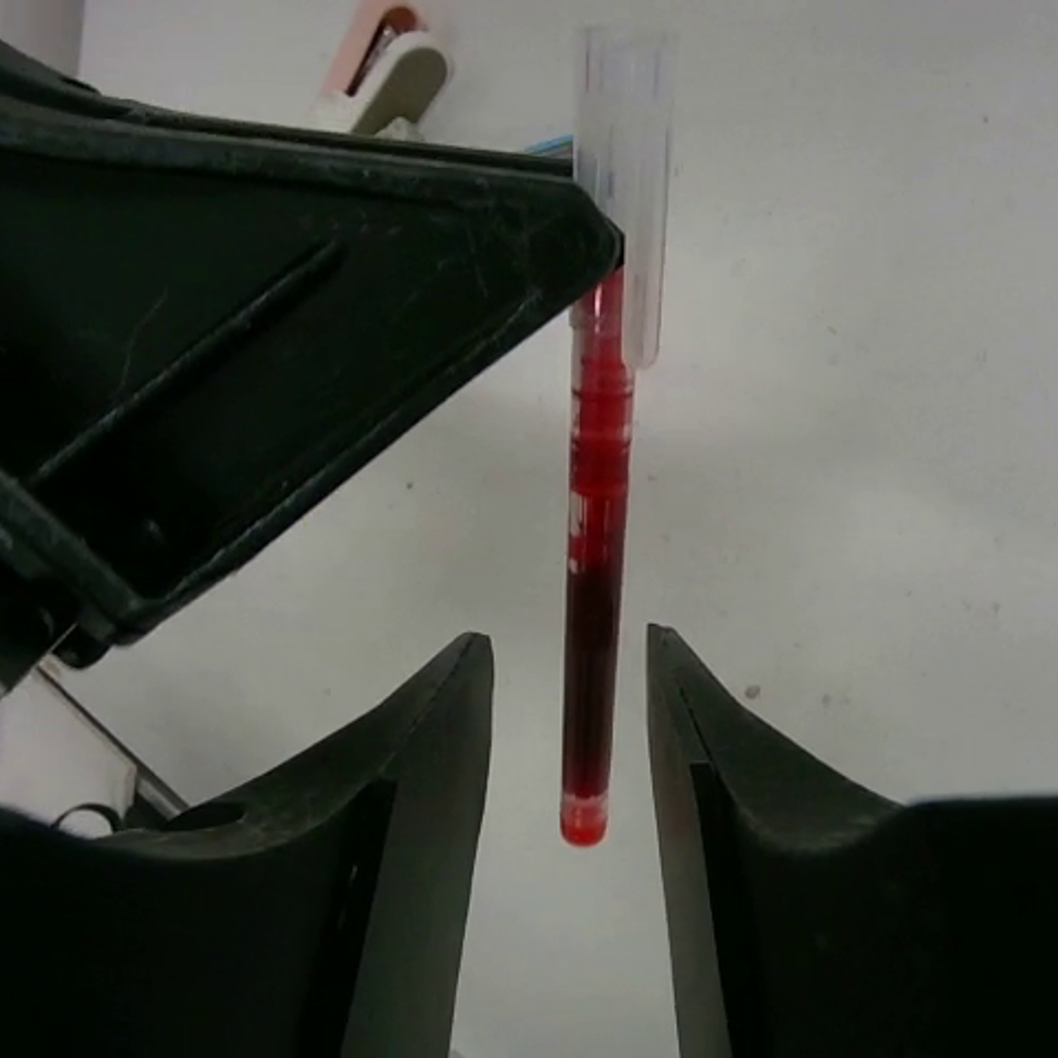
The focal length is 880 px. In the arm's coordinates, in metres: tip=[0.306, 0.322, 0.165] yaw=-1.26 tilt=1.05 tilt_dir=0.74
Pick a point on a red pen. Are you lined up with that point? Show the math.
Red pen: pixel (627, 188)
Going straight down, the gripper lands at: (586, 645)
Error right in the image ~ 0.026 m
Error up in the image ~ 0.066 m
Image right, in the arm's axes = (cos(yaw), sin(yaw)) = (cos(-1.26), sin(-1.26)) = (0.306, -0.952)
Image up, in the arm's axes = (-sin(yaw), cos(yaw)) = (0.952, 0.306)
Move = error right * image right + error up * image up = 0.026 * (0.306, -0.952) + 0.066 * (0.952, 0.306) = (0.071, -0.005) m
Target = tip + move = (0.306, 0.322) + (0.071, -0.005) = (0.377, 0.317) m
Length of the move = sqrt(0.071**2 + (-0.005)**2) = 0.071 m
Lined up (within 0.02 m)? 0.071 >= 0.02, so no
